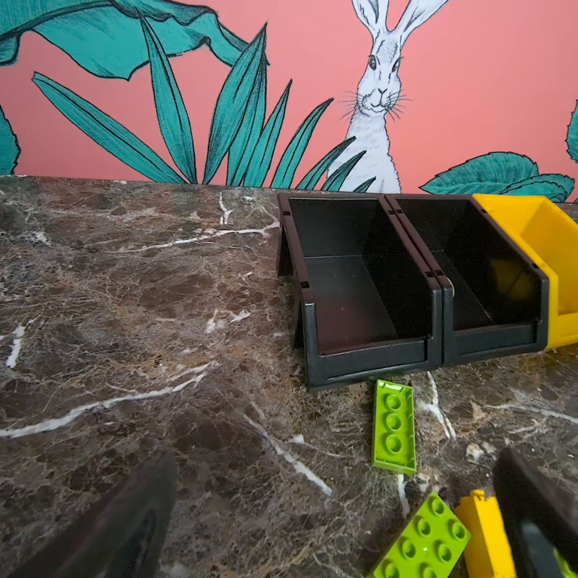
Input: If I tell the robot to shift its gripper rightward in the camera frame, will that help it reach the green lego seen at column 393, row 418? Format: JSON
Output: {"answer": "yes"}
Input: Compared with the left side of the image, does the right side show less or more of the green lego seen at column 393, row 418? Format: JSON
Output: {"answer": "more"}
